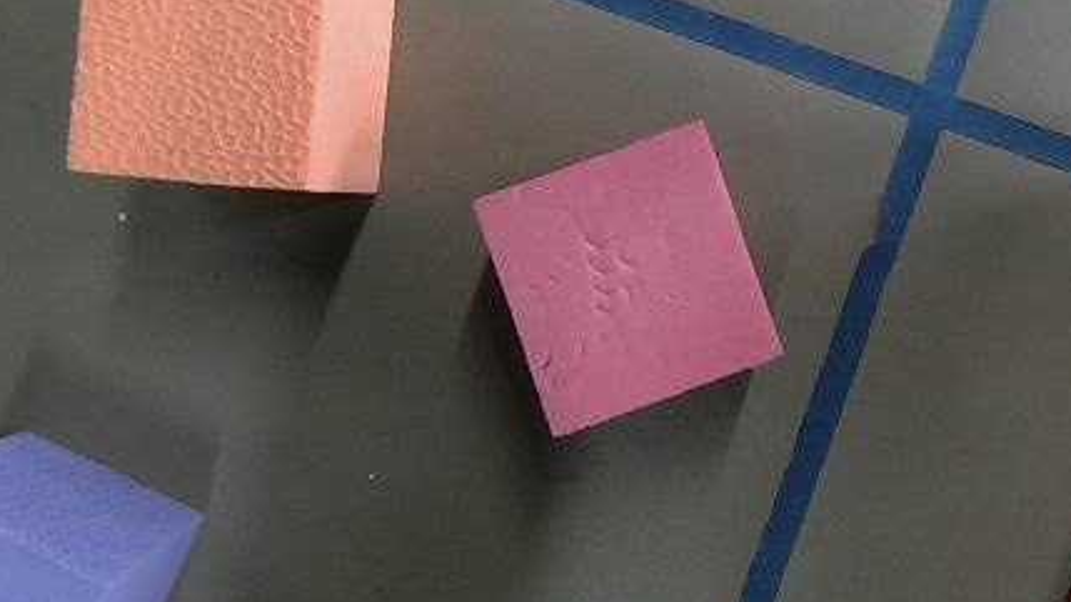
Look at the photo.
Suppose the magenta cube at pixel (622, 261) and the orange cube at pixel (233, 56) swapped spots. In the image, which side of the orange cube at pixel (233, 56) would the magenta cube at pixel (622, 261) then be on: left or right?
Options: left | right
left
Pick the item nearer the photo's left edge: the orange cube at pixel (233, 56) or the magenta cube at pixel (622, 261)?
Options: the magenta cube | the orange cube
the orange cube
